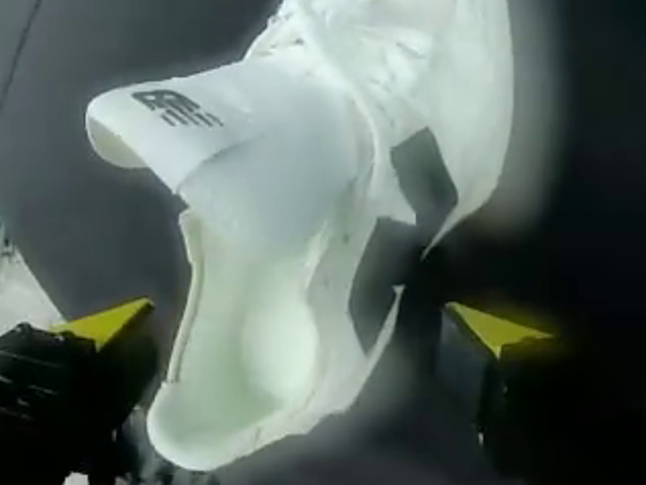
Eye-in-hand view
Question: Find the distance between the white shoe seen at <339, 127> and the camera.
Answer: about 5.1 in

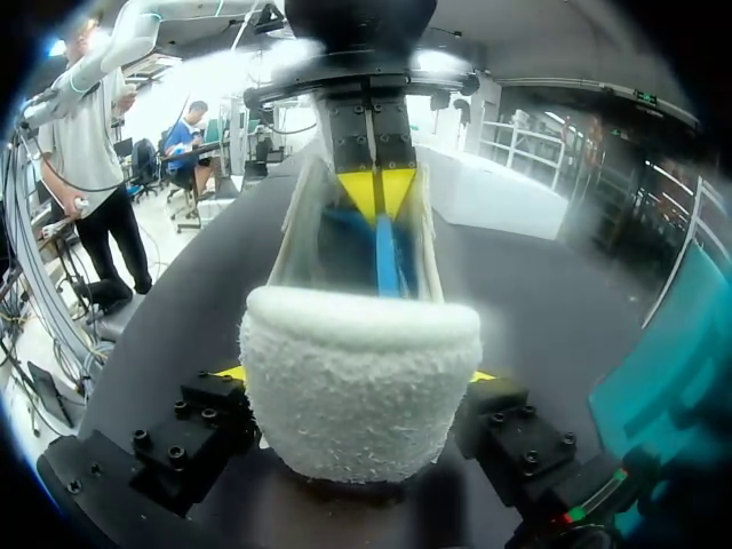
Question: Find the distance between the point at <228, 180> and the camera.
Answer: about 65.2 in

